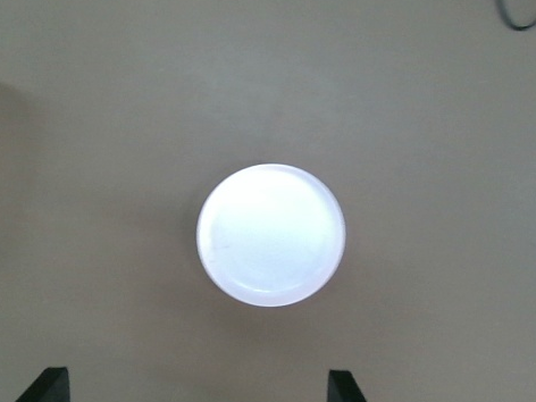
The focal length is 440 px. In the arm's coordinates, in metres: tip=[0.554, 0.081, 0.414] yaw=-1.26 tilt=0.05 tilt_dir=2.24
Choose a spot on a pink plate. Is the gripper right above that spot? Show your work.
Pink plate: pixel (270, 234)
Spot straight below the gripper: (235, 225)
Gap right in the picture: about 0.045 m
Gap up in the picture: about -0.012 m
Picture right, in the arm's axes = (cos(yaw), sin(yaw)) = (cos(-1.26), sin(-1.26)) = (0.306, -0.952)
Picture up, in the arm's axes = (-sin(yaw), cos(yaw)) = (0.952, 0.306)
Move = gap right * picture right + gap up * picture up = 0.045 * (0.306, -0.952) + (-0.012) * (0.952, 0.306) = (0.002, -0.047) m
New position = tip + move = (0.554, 0.081) + (0.002, -0.047) = (0.556, 0.034) m
Distance to move = sqrt(0.002^2 + (-0.047)^2) = 0.047 m
Lined up (within 0.02 m)? 0.047 >= 0.02, so no
